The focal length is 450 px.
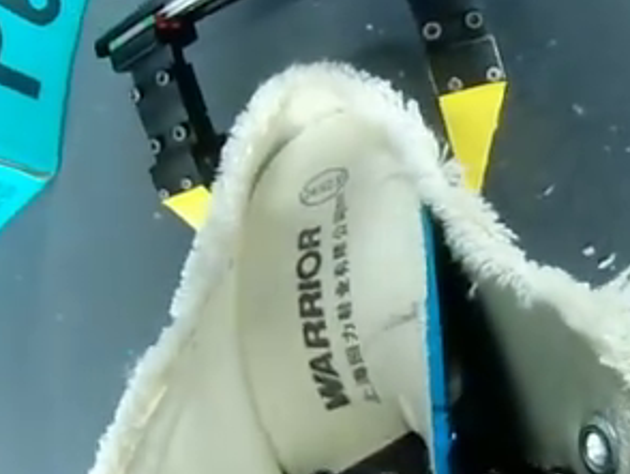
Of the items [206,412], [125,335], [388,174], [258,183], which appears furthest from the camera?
[125,335]

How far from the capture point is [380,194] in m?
0.130

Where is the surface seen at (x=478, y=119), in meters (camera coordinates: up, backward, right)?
(0.034, -0.119, 0.045)

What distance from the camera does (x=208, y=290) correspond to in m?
0.125

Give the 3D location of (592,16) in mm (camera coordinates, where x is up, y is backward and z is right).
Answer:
(93, -141, 103)

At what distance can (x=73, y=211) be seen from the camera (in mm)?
253

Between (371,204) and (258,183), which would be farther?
(258,183)

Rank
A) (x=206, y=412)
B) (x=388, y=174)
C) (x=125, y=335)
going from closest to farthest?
(x=206, y=412), (x=388, y=174), (x=125, y=335)

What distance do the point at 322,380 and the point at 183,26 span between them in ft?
0.423

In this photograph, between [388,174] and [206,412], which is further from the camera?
[388,174]

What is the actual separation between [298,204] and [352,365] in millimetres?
56

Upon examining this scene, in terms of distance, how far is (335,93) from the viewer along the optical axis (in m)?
0.139

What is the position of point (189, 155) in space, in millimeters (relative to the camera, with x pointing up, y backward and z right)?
(27, -148, -43)

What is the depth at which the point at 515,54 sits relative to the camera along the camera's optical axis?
152mm

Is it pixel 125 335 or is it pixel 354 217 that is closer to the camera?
pixel 354 217

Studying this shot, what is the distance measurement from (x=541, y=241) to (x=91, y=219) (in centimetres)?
23.3

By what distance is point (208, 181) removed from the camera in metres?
0.150

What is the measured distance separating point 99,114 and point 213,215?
0.575 ft

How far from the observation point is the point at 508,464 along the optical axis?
81 mm

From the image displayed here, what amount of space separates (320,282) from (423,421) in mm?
48

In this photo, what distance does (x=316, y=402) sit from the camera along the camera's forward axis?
0.380ft

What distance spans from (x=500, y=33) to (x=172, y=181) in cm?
13.4

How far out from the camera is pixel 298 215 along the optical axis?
14.4 centimetres
